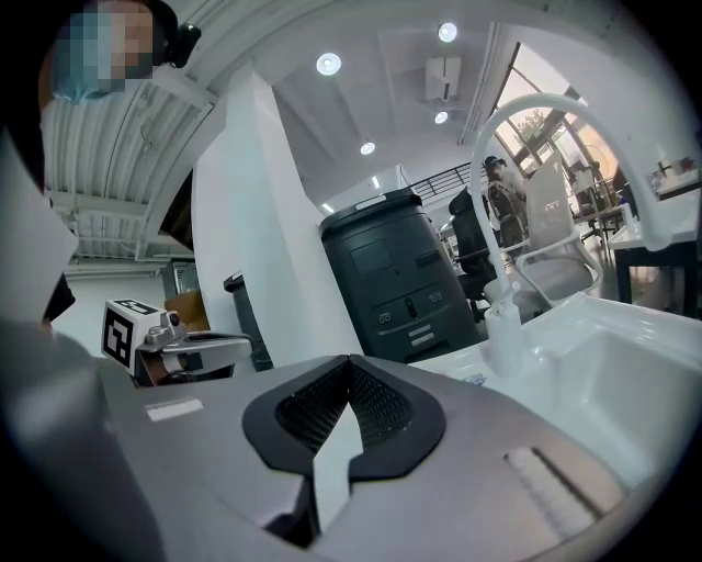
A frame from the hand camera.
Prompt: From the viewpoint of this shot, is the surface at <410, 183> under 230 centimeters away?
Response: No

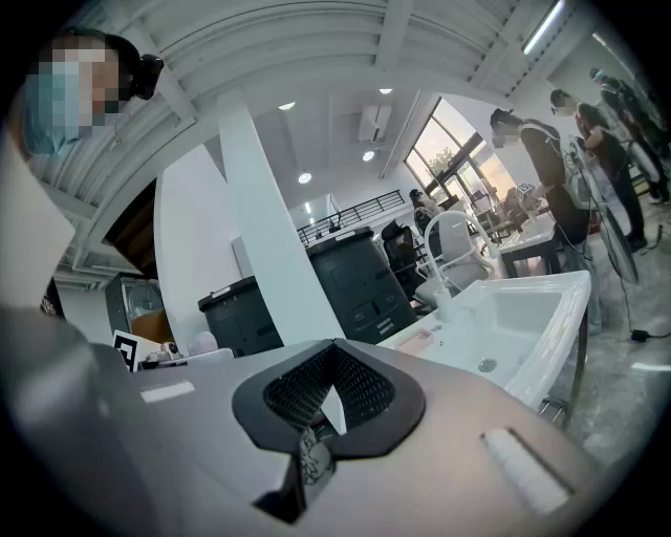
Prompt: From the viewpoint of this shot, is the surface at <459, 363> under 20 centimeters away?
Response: No

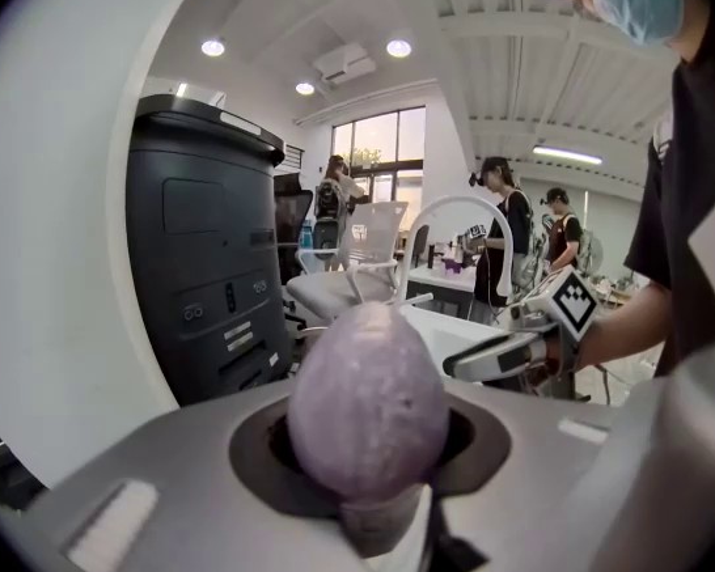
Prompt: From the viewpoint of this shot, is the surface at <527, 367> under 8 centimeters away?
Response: No

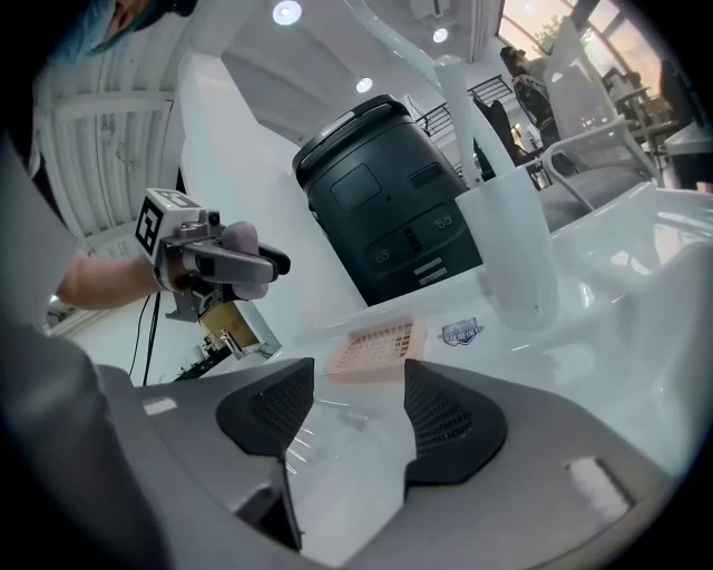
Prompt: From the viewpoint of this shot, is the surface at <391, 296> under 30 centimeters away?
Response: No

